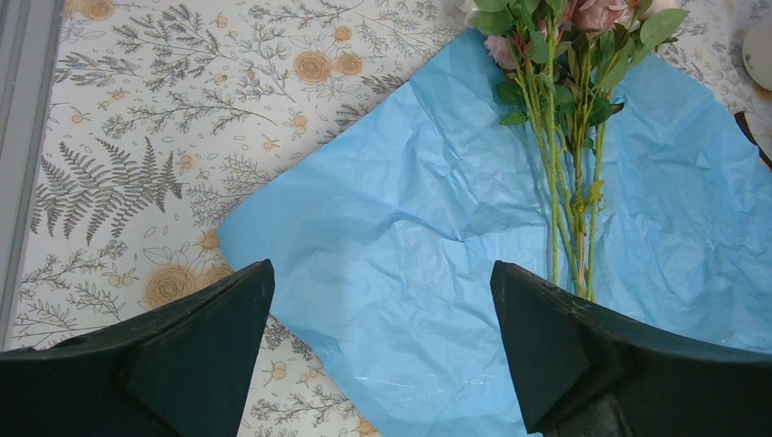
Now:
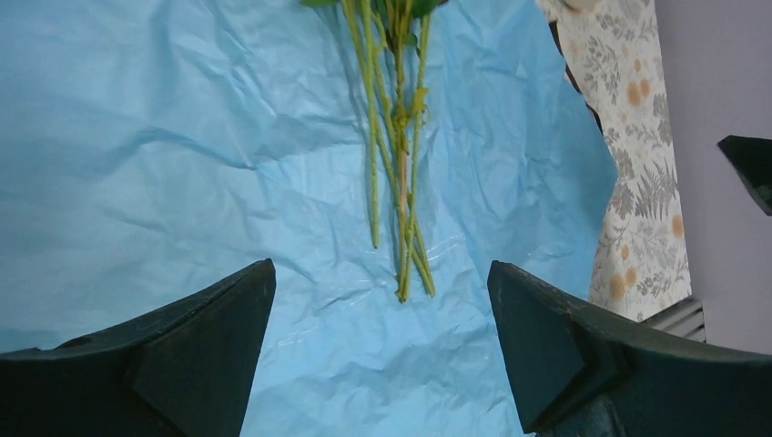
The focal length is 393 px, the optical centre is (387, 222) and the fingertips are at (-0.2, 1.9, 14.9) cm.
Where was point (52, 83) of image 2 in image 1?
[351, 185]
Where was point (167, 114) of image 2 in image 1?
[409, 202]
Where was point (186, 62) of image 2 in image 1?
[424, 169]
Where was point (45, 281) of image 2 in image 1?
[336, 305]
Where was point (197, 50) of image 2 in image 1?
[431, 161]
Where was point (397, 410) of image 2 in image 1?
out of view
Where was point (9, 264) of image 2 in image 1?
[315, 292]
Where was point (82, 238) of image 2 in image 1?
[358, 280]
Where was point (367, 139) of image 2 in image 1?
[549, 222]
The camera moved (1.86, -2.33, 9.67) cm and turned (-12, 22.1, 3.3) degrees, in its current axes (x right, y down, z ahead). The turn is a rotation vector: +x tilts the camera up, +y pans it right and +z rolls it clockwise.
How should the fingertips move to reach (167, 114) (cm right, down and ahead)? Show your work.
Same point in image 1: (409, 202)
Lens distortion: small
Without the rotation = (409, 202) rotated by (12, -22.1, -3.3) degrees = (246, 116)
Disparity in x = 246 - 167 = 79 px
Pixels from centre = 246 - 387 = -141 px
Depth = (focal length * move right - pixels from centre * move ahead) / disparity = (393 * 1.86 - (-141) * 9.67) / 79 = (730.98 - (-1363.47)) / 79 = 2094.45 / 79 = 26.5 cm
Right of the camera: about -15.1 cm
Down from the camera: about -7.4 cm
From the fingertips = (right, down, depth) - fingertips = (-15.1, -7.4, 26.5) - (-0.2, 1.9, 14.9) = (-14.9, -9.3, 11.6) cm
Would closing now pinch that exact spot? no
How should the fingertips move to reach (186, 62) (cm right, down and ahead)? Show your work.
Same point in image 1: (424, 169)
Lens distortion: small
Without the rotation = (424, 169) rotated by (12, -22.1, -3.3) degrees = (260, 79)
Disparity in x = 260 - 186 = 74 px
Pixels from centre = 260 - 387 = -127 px
Depth = (focal length * move right - pixels from centre * move ahead) / disparity = (393 * 1.86 - (-127) * 9.67) / 74 = (730.98 - (-1228.09)) / 74 = 1959.07 / 74 = 26.5 cm
Right of the camera: about -13.8 cm
Down from the camera: about -11.0 cm
From the fingertips = (right, down, depth) - fingertips = (-13.8, -11.0, 26.5) - (-0.2, 1.9, 14.9) = (-13.6, -12.9, 11.6) cm
Would closing now pinch that exact spot? no
